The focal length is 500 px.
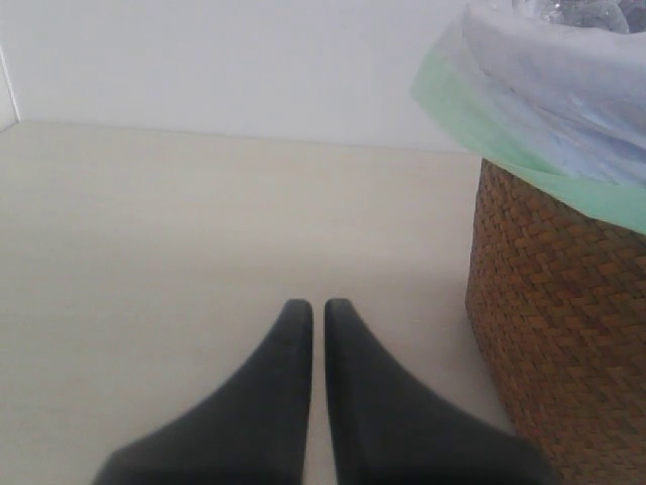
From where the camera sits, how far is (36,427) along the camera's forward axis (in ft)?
0.99

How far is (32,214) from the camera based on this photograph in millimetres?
498

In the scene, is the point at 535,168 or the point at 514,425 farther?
the point at 514,425

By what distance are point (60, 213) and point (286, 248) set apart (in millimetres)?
233

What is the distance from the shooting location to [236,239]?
1.571 feet

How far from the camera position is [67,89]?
0.67 meters

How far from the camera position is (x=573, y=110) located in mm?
184

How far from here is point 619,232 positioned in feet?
0.65

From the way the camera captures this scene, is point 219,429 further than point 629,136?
No

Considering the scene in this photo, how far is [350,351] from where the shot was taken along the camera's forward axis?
8.9 centimetres

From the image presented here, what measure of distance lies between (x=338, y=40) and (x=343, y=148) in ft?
0.45

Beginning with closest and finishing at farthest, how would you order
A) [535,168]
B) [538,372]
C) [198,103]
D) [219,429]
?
1. [219,429]
2. [535,168]
3. [538,372]
4. [198,103]

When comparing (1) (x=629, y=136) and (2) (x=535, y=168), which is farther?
(2) (x=535, y=168)

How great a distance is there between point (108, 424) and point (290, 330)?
0.26 m

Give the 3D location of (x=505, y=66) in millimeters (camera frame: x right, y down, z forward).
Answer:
(78, -65, 211)

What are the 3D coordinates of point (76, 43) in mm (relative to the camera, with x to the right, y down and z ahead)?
(-311, -223, 637)

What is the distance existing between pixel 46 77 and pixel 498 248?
0.63 metres

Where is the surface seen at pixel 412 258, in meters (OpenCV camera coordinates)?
(0.087, 0.036, 0.471)

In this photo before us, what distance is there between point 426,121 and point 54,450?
0.54m

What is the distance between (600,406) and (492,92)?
151 millimetres

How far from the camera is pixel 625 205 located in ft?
0.58

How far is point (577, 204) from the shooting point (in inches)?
7.61

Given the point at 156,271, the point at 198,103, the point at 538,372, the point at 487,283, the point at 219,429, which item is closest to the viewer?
the point at 219,429
